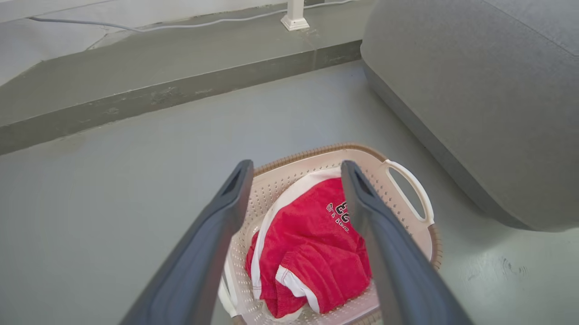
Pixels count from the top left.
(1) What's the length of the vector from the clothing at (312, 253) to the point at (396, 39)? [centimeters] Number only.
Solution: 44.4
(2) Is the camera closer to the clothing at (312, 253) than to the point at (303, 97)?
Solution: yep
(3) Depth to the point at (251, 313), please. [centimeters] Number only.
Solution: 27.6
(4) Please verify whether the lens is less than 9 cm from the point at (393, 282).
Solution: yep
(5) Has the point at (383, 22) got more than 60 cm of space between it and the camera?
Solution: nope
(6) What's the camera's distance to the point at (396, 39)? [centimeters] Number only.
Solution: 44.6
